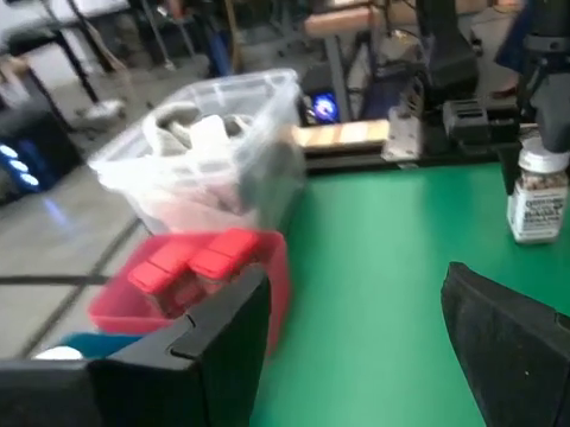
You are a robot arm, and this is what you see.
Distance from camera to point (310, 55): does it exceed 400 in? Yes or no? no
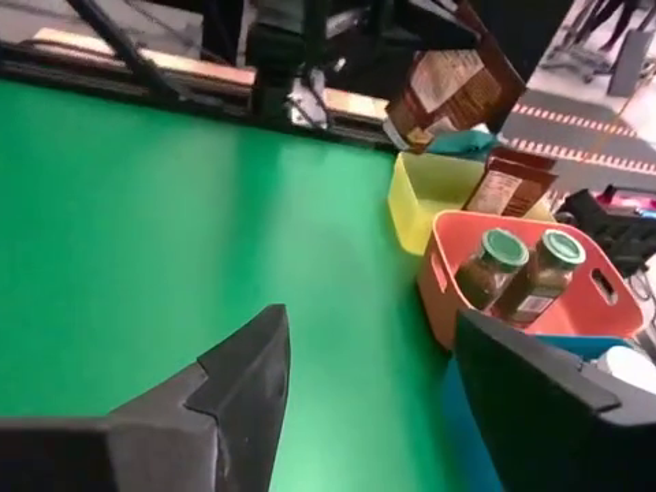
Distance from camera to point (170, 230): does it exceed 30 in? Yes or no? no
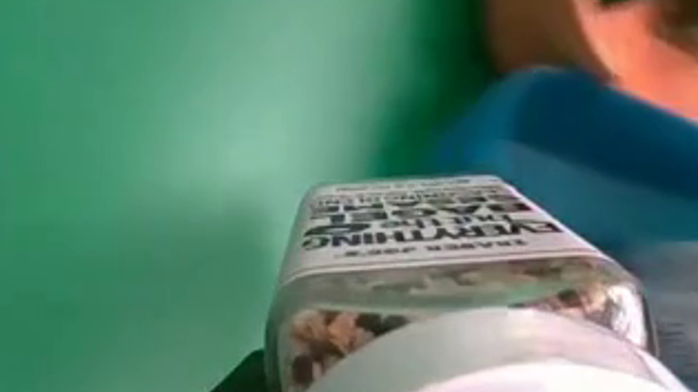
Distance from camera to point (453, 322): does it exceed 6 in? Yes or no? no
